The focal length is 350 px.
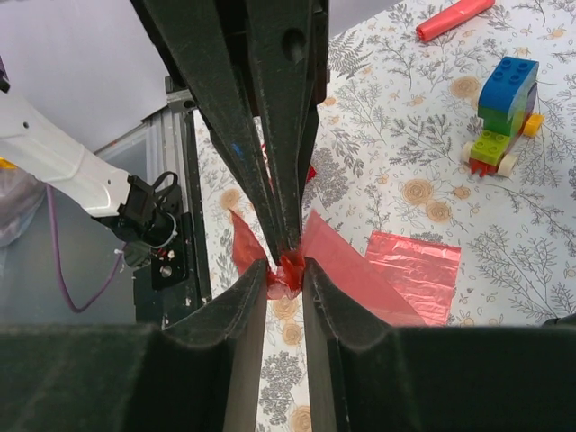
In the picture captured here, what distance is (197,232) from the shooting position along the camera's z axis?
61.0 centimetres

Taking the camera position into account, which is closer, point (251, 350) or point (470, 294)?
point (251, 350)

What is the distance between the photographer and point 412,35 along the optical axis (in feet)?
1.956

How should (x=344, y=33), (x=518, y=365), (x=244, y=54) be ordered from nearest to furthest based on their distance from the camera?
(x=518, y=365) < (x=244, y=54) < (x=344, y=33)

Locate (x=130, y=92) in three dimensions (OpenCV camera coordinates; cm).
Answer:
(-32.9, -26.7, 73.3)

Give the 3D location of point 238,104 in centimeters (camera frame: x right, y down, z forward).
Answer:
(-1.7, -3.9, 12.0)

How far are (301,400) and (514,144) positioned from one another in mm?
420

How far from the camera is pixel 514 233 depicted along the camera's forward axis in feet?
1.352

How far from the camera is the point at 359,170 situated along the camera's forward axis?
20.84 inches

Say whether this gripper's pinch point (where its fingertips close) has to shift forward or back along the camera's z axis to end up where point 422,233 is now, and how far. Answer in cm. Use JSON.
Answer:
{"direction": "forward", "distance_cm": 30.5}

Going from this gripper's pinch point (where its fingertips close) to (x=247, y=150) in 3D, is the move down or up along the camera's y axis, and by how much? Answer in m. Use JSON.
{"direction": "up", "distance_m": 0.044}

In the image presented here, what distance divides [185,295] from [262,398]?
8.05 inches

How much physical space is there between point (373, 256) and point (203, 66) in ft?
1.289

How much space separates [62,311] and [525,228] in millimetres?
765

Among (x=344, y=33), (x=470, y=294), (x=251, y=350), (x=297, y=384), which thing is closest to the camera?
(x=251, y=350)

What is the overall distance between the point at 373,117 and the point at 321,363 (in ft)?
1.745

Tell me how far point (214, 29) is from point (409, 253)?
0.398 meters

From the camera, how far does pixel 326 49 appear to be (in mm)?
149

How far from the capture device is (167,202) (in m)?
0.643

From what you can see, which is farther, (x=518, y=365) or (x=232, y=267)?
(x=232, y=267)

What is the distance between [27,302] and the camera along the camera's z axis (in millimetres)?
713

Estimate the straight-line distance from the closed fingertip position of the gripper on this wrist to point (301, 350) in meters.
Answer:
0.340

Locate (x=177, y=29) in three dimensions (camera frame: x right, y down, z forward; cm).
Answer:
(-3.4, -5.9, 10.8)

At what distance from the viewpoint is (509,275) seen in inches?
15.61

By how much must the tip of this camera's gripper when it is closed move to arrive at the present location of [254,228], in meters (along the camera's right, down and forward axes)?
(-0.053, -0.006, 0.414)

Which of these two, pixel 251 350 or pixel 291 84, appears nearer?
pixel 251 350

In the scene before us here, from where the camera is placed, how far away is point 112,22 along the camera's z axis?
61.0 cm
